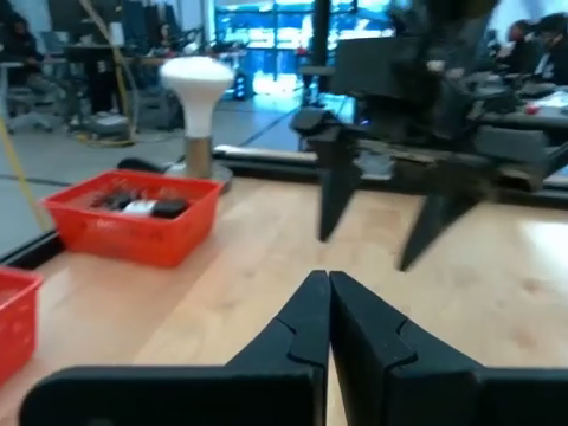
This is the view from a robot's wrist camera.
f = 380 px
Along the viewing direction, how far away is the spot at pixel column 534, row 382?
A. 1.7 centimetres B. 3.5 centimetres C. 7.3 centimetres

B

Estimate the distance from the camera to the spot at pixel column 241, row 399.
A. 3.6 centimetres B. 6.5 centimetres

A

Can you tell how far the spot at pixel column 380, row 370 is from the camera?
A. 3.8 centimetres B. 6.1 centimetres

B

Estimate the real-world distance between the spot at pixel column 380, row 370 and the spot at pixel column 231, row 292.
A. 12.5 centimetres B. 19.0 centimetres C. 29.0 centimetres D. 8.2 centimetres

C

